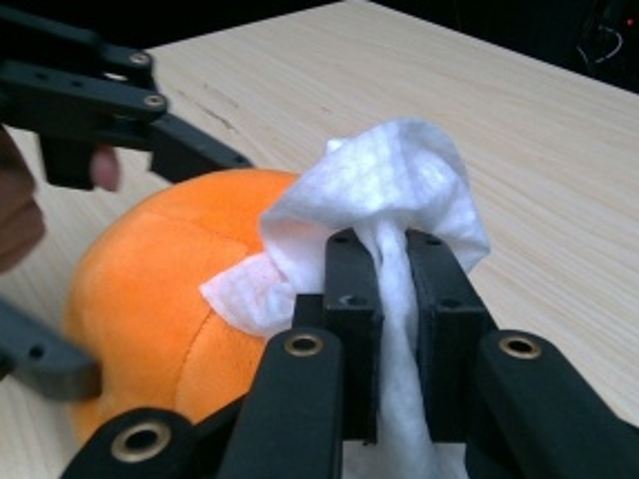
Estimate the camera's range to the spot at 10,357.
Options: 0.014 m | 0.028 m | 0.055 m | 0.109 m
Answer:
0.109 m
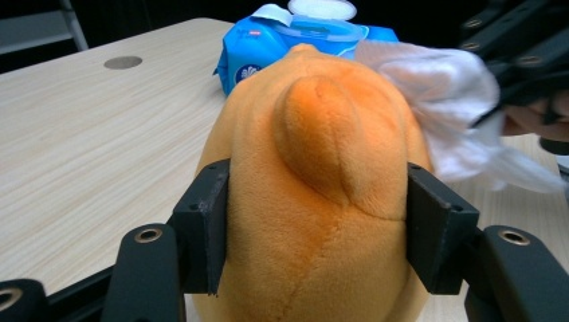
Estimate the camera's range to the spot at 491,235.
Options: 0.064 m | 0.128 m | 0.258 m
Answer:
0.064 m
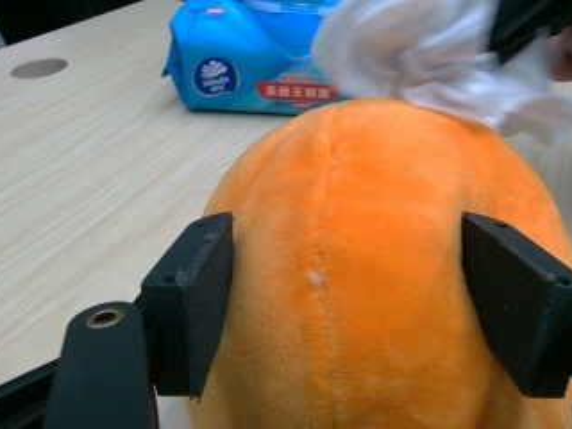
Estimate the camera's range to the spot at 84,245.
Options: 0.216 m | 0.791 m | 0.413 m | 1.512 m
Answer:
0.216 m
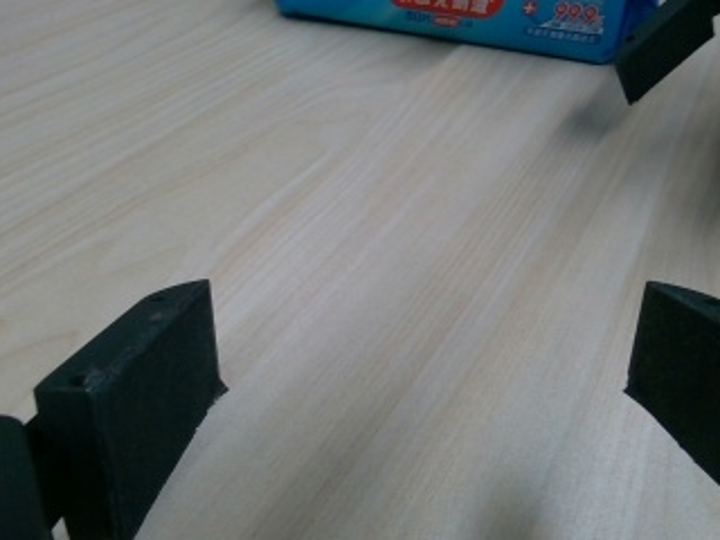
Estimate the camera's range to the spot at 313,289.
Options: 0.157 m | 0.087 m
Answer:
0.157 m
